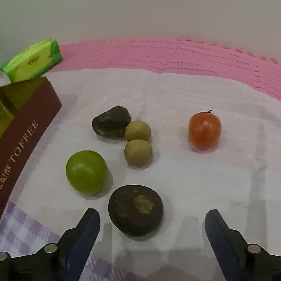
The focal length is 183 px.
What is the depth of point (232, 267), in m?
0.07
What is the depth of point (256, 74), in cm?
23.7
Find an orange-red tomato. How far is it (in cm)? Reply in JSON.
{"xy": [204, 130], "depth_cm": 15.5}
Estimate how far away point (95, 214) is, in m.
0.10
